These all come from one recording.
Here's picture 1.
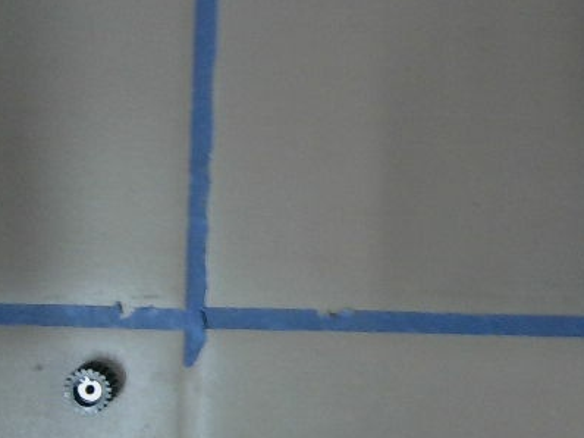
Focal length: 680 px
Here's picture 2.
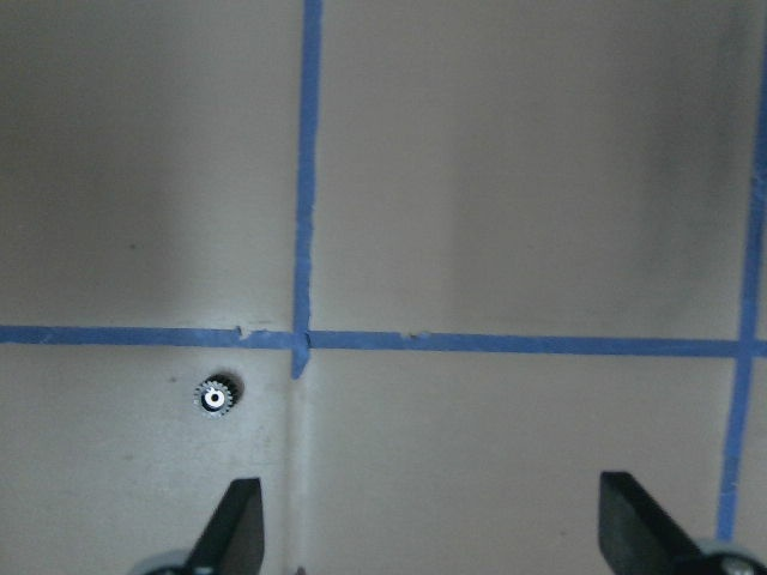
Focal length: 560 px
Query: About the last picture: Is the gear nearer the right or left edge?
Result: left
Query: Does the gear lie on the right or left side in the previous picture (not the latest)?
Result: left
